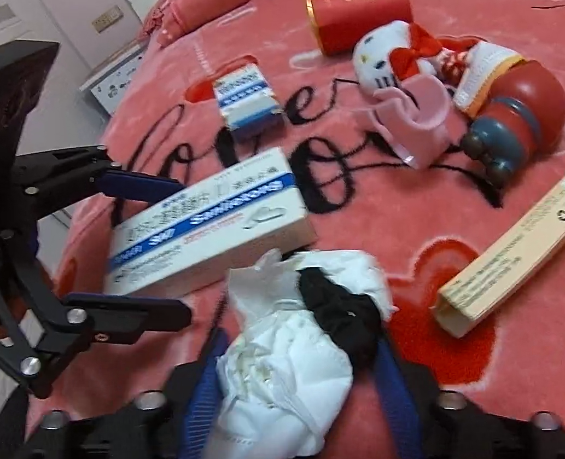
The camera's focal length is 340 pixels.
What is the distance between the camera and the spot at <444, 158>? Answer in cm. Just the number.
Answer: 15.3
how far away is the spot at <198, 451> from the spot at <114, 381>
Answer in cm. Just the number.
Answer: 9.4
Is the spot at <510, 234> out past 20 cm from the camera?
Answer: no
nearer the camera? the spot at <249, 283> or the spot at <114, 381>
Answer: spot at <249, 283>
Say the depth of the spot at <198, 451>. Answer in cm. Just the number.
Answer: 7.0
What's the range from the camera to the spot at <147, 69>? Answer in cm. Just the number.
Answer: 54.9
